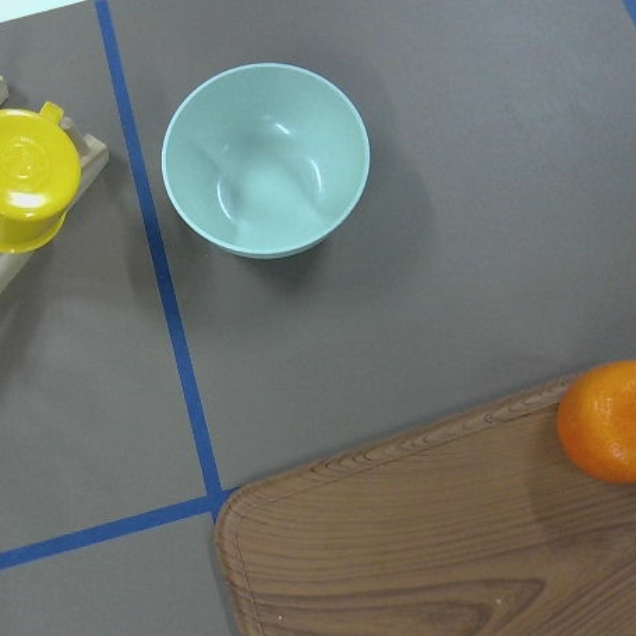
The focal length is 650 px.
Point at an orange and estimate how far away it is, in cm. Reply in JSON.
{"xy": [629, 420], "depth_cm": 35.7}
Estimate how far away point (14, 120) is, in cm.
37.4
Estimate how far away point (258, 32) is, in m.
0.513
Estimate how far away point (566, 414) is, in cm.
38.5
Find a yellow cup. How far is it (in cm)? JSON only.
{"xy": [11, 179], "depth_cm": 36.8}
